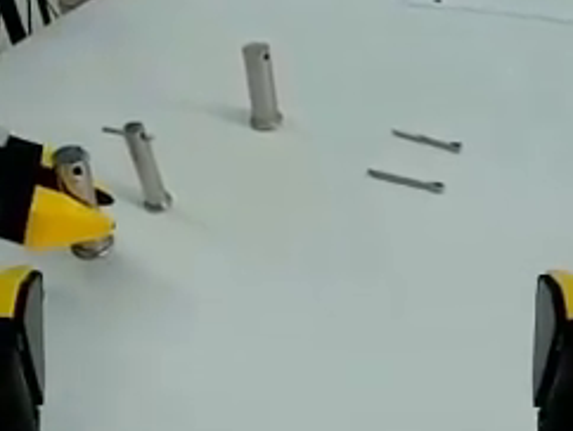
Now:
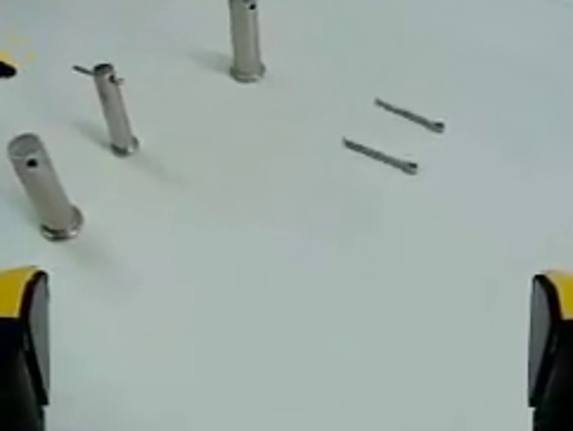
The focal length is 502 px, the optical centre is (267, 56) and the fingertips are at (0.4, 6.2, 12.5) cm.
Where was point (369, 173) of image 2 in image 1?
[393, 198]
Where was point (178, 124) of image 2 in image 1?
[206, 176]
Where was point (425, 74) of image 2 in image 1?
[432, 101]
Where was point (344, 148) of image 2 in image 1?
[368, 177]
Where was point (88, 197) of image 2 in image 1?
[123, 248]
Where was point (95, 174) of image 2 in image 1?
[131, 228]
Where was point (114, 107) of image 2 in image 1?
[146, 165]
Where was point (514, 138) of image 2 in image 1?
[524, 148]
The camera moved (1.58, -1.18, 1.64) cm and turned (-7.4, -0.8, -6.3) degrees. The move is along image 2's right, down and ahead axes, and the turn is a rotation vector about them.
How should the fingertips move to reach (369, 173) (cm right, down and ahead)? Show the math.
Same point in image 1: (393, 198)
Lens distortion: too large to triangulate
Depth by eye ≈ 28.8 cm
Right of the camera ≈ 6.1 cm
Down from the camera ≈ 6.9 cm
Offset = (right, down, depth) - fingertips = (6.1, 6.9, 28.8) - (0.4, 6.2, 12.5) = (5.7, 0.7, 16.3) cm
Is that point where the fingertips would close? no
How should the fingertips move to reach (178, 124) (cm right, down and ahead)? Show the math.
Same point in image 1: (206, 176)
Lens distortion: small
Corrected for the turn = (206, 176) rotated by (7.4, 0.8, 6.3) degrees = (205, 102)
Shift in x = 205 - 178 = 27 px
Pixels from centre = 205 - 267 = -62 px
Depth = (focal length * move right - pixels from centre * move ahead) / shift = (502 * 1.58 - (-62) * 1.64) / 27 = (793.16 - (-101.68)) / 27 = 894.84 / 27 = 33.1 cm
Right of the camera = (x - centre x) * depth / focal length = (178 - 267) * 33.1 / 502 = -5.9 cm
Down from the camera = (y - centre y) * depth / focal length = (124 - 56) * 33.1 / 502 = 4.5 cm
Offset = (right, down, depth) - fingertips = (-5.9, 4.5, 33.1) - (0.4, 6.2, 12.5) = (-6.3, -1.7, 20.6) cm
Is that point where the fingertips would close? no
